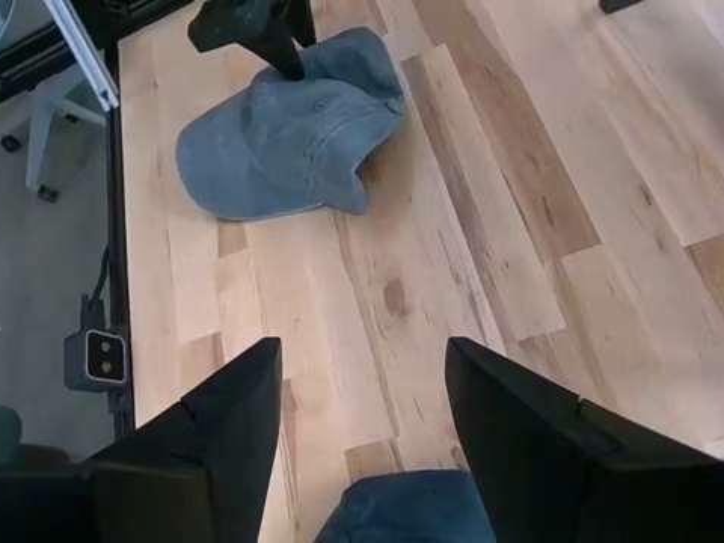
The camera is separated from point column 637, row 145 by 0.377 metres.
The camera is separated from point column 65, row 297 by 1.627 metres.
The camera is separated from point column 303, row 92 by 0.398 metres.
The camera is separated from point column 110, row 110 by 0.558 metres.
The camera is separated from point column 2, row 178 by 1.936 metres.
